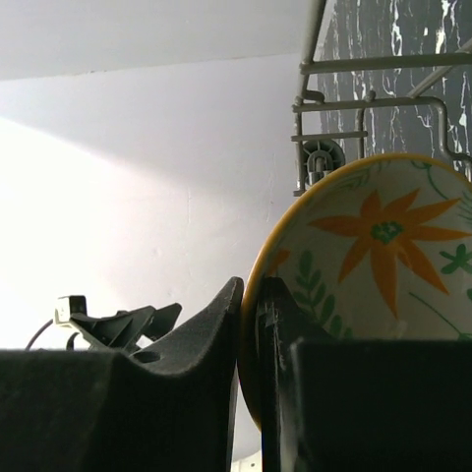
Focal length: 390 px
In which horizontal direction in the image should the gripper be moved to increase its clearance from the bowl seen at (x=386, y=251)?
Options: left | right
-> left
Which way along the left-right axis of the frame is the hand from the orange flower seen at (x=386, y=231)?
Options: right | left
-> left
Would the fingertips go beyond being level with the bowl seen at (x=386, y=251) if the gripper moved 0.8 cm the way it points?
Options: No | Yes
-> No
